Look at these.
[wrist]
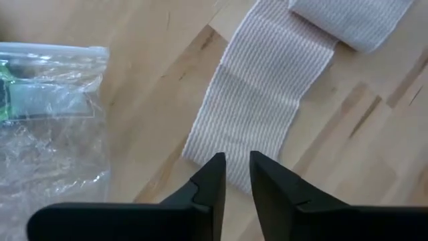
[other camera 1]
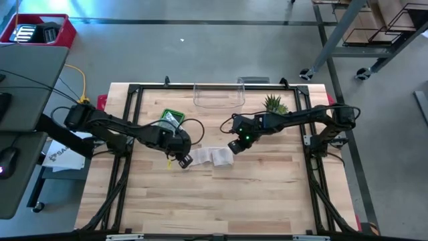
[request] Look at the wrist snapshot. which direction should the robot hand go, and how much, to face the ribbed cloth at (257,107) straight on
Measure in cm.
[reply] 2.5 right, then 0.5 up
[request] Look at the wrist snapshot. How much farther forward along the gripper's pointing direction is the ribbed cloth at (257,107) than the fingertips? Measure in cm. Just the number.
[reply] 7.7
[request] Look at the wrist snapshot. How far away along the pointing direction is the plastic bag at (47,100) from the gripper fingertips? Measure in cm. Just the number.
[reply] 4.5
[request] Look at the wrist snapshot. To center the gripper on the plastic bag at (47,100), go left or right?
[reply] left
